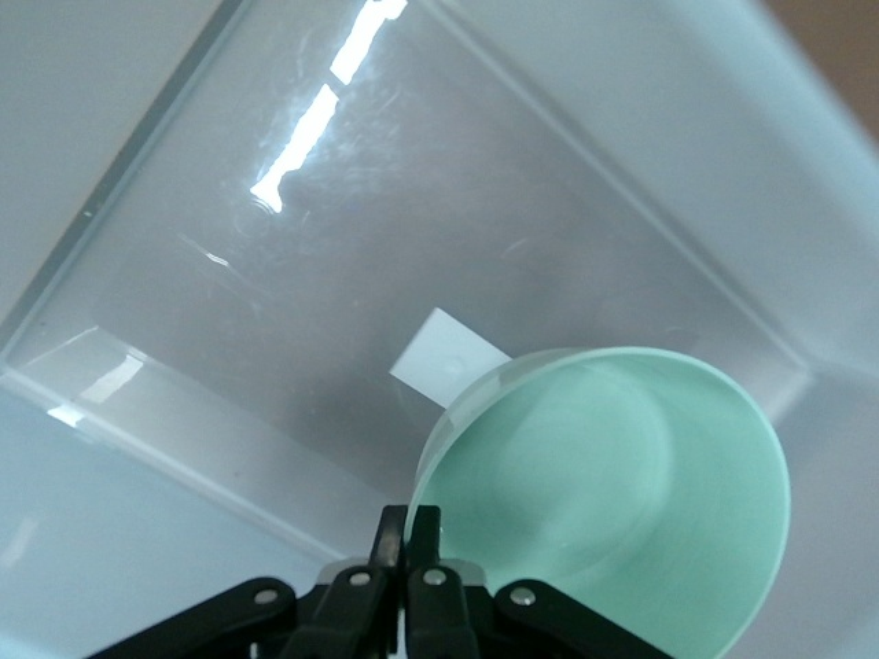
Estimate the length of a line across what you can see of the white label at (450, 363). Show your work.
True size ≈ 3.4 cm
Endpoints: (427, 397), (473, 332)
Size in the image = sqrt((473 - 427)^2 + (397 - 332)^2) = 80 px
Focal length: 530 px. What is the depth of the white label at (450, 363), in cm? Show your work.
Depth = focal length * true size / size in the image = 530 * 3.4 / 80 = 22.5 cm
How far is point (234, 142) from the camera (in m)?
0.190
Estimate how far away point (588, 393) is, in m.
0.199
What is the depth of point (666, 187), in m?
0.218
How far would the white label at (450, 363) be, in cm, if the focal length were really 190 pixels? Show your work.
Depth = focal length * true size / size in the image = 190 * 3.4 / 80 = 8.1 cm
